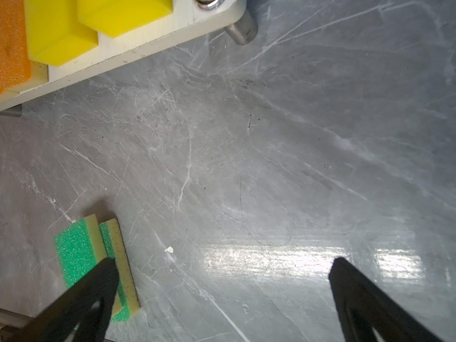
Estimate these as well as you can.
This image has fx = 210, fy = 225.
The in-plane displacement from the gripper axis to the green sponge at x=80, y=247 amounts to 7.0 inches to the left and 5.2 inches down.
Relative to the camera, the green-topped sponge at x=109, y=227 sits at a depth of 10.9 inches.
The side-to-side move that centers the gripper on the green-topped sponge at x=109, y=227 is 6.0 inches to the left.
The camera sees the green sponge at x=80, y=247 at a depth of 10.2 inches.
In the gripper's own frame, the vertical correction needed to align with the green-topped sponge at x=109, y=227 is 4.9 inches down.
